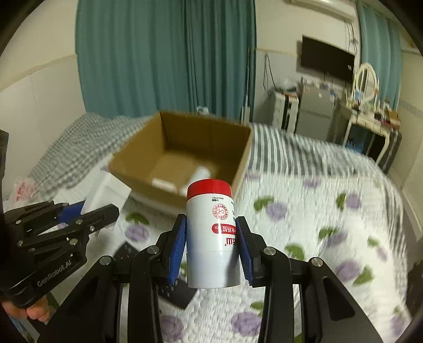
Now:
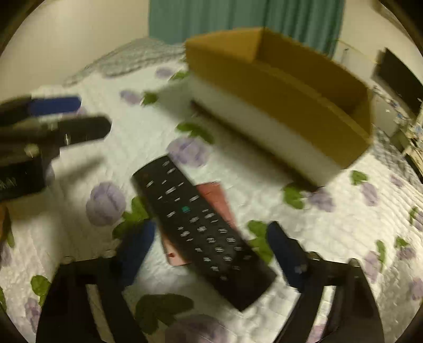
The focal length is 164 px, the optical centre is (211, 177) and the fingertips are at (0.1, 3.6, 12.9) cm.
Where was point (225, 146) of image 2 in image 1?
[156, 224]
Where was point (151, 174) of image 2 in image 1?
[120, 254]
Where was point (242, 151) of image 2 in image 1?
[168, 223]
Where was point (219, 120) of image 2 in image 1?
[148, 206]
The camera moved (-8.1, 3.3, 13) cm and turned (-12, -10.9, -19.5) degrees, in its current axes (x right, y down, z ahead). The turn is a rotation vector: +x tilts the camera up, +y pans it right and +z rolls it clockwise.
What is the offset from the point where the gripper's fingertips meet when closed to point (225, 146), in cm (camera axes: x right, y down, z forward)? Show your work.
In image 1: (156, 224)
Lens distortion: too large to triangulate
Depth by eye ≈ 19.8 cm
Right of the camera = (x − centre x) × depth ÷ focal length = (225 − 211) × 19.8 ÷ 164 = 1.7 cm
Down from the camera = (y − centre y) × depth ÷ focal length = (146 − 177) × 19.8 ÷ 164 = -3.7 cm
From the fingertips = (right, down, depth) − fingertips = (1.7, -3.7, 19.8) − (0.1, 3.6, 12.9) = (1.6, -7.3, 6.9) cm
If I closed now, would that point be between the fingertips? no
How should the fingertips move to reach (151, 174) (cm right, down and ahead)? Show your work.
In image 1: (120, 254)
Lens distortion: too large to triangulate
Depth by eye ≈ 14.3 cm
Right of the camera ≈ -5.6 cm
Down from the camera ≈ -0.3 cm
From the fingertips = (right, down, depth) − fingertips = (-5.6, -0.3, 14.3) − (0.1, 3.6, 12.9) = (-5.7, -3.9, 1.4) cm
If I closed now, would that point be between the fingertips? no
